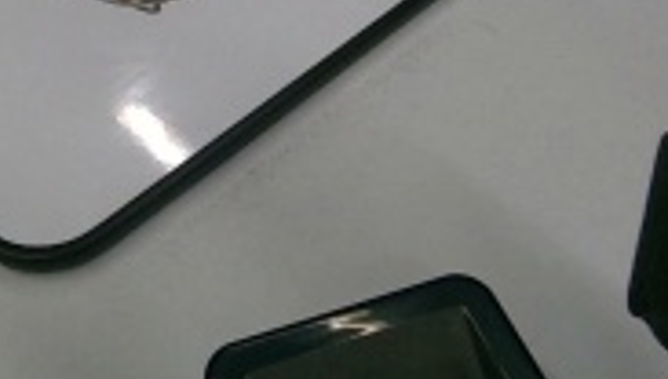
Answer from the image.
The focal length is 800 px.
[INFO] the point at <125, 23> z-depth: 19.9 cm
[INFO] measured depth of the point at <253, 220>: 17.3 cm
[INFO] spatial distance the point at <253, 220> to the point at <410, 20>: 7.3 cm
